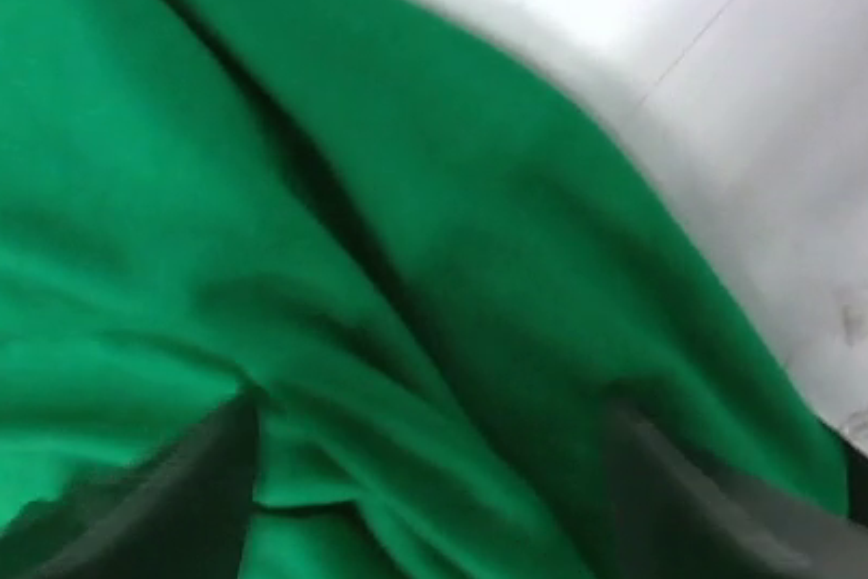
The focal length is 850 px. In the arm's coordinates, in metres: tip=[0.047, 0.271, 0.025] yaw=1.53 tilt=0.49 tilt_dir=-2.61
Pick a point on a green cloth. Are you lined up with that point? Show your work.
Green cloth: at (109, 163)
Going straight down, the gripper lands at: (427, 413)
Offset right in the picture ≈ -0.049 m
Offset up in the picture ≈ 0.045 m
Picture right, in the arm's axes = (cos(yaw), sin(yaw)) = (cos(1.53), sin(1.53)) = (0.041, 0.999)
Picture up, in the arm's axes = (-sin(yaw), cos(yaw)) = (-0.999, 0.041)
Move = offset right * picture right + offset up * picture up = -0.049 * (0.041, 0.999) + 0.045 * (-0.999, 0.041) = (-0.047, -0.047) m
Goal = tip + move = (0.047, 0.271) + (-0.047, -0.047) = (0.000, 0.224) m
Distance to move = sqrt((-0.047)^2 + (-0.047)^2) = 0.066 m
Lined up (within 0.02 m)? 0.066 >= 0.02, so no
